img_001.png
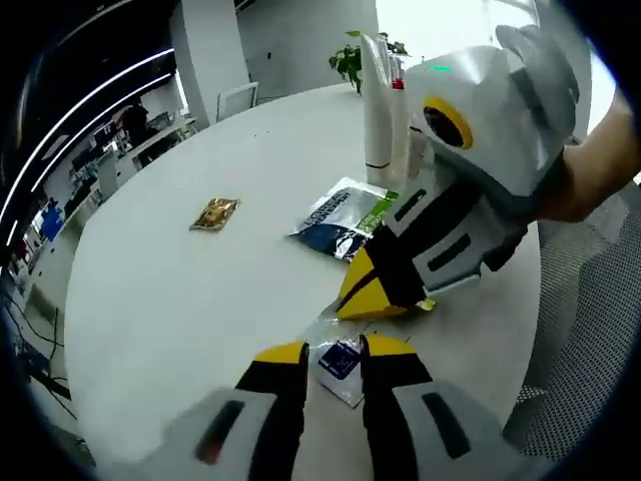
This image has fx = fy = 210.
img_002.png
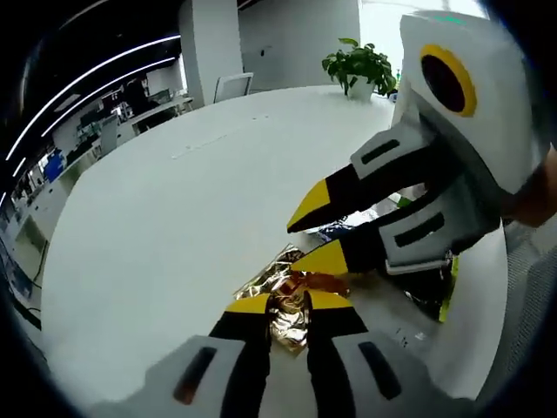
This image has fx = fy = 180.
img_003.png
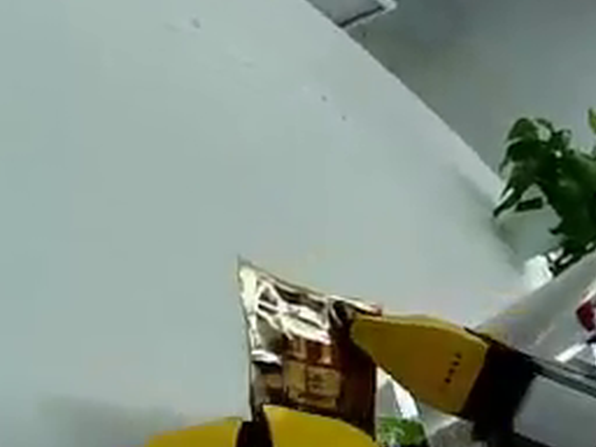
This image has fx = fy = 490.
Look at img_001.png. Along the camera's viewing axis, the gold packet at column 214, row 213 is 26.3 centimetres out.
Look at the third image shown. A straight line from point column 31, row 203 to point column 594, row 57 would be 301.6 centimetres long.
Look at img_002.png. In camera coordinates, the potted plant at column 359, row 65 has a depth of 58.2 centimetres.
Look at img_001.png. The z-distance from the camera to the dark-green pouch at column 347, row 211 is 22.3 centimetres.
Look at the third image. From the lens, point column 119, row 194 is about 23.4 centimetres away.
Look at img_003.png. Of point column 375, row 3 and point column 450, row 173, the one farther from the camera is point column 375, row 3.
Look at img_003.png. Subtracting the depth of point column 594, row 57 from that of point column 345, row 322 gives -219.7 centimetres.
